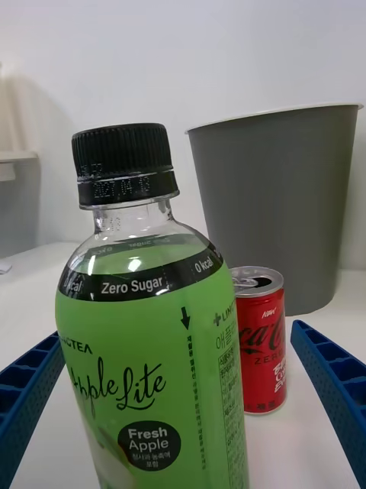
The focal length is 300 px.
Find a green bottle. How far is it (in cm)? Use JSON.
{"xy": [153, 360], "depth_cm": 8.2}
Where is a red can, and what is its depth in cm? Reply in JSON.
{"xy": [259, 339], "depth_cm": 20.7}
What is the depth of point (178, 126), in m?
0.524
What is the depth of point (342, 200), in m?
0.340
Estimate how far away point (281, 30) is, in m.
0.398
